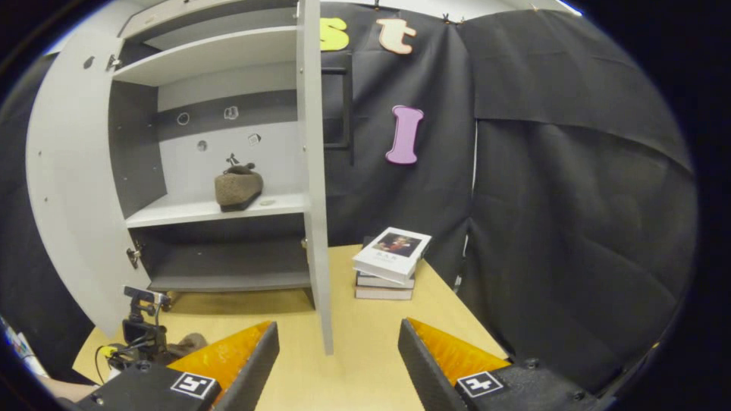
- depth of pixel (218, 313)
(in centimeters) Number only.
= 49.1
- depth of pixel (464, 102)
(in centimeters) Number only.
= 98.3
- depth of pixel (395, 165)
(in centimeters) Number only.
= 103.2
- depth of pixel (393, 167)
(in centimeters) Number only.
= 103.3
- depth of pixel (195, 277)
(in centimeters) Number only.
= 46.5
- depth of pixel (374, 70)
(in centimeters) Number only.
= 91.0
